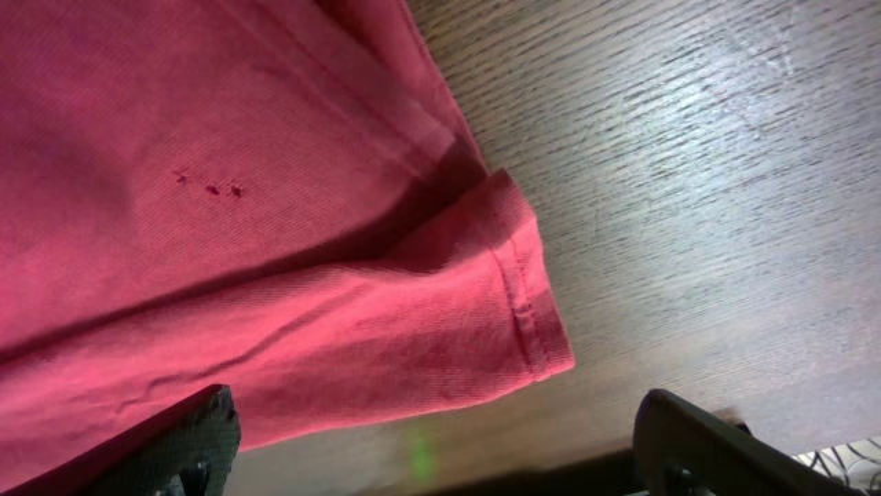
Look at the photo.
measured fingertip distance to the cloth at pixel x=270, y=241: 6.9 cm
